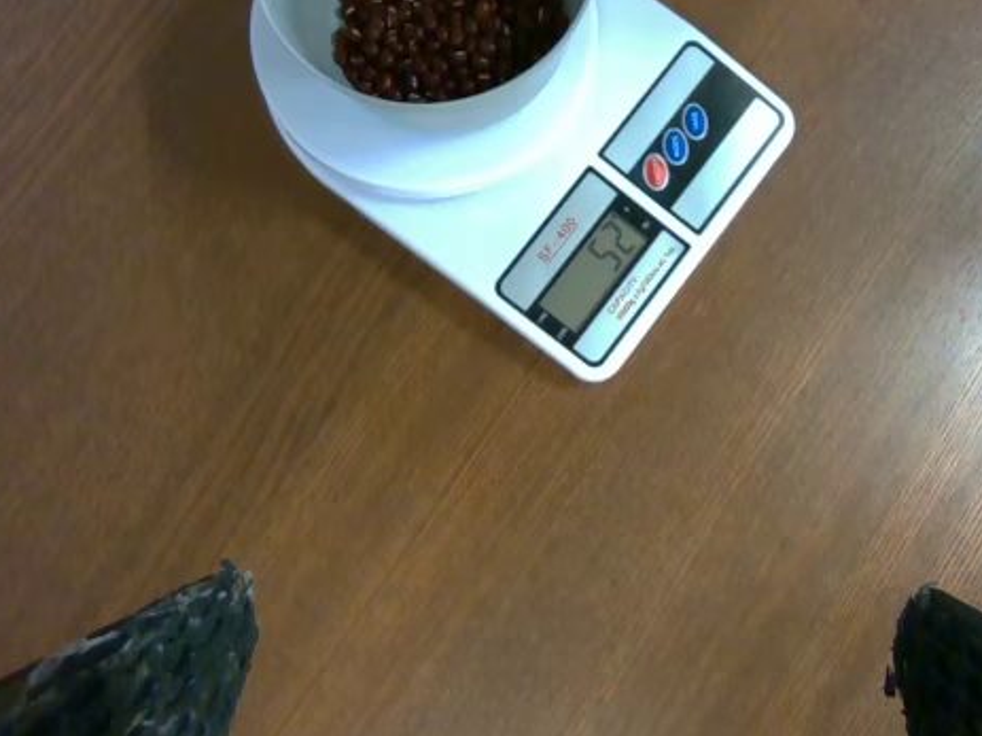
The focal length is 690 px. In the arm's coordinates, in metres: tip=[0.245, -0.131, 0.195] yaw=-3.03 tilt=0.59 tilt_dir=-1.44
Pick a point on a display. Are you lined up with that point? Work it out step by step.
Display: at (616, 244)
Going straight down, the gripper lands at: (591, 516)
Gap right in the image: about 0.010 m
Gap up in the image: about 0.116 m
Image right, in the arm's axes = (cos(yaw), sin(yaw)) = (cos(-3.03), sin(-3.03)) = (-0.994, -0.111)
Image up, in the arm's axes = (-sin(yaw), cos(yaw)) = (0.111, -0.994)
Move = gap right * image right + gap up * image up = 0.010 * (-0.994, -0.111) + 0.116 * (0.111, -0.994) = (0.003, -0.116) m
Goal = tip + move = (0.245, -0.131) + (0.003, -0.116) = (0.248, -0.247) m
Length of the move = sqrt(0.003^2 + (-0.116)^2) = 0.116 m
Lined up (within 0.02 m)? 0.116 >= 0.02, so no
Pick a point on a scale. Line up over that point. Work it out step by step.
Scale: at (565, 206)
Going straight down, the gripper lands at: (591, 516)
Gap right in the image: about -0.012 m
Gap up in the image: about 0.130 m
Image right, in the arm's axes = (cos(yaw), sin(yaw)) = (cos(-3.03), sin(-3.03)) = (-0.994, -0.111)
Image up, in the arm's axes = (-sin(yaw), cos(yaw)) = (0.111, -0.994)
Move = gap right * image right + gap up * image up = -0.012 * (-0.994, -0.111) + 0.130 * (0.111, -0.994) = (0.026, -0.128) m
Goal = tip + move = (0.245, -0.131) + (0.026, -0.128) = (0.271, -0.259) m
Length of the move = sqrt(0.026^2 + (-0.128)^2) = 0.131 m
Already lined up (within 0.02 m)? 0.131 >= 0.02, so no
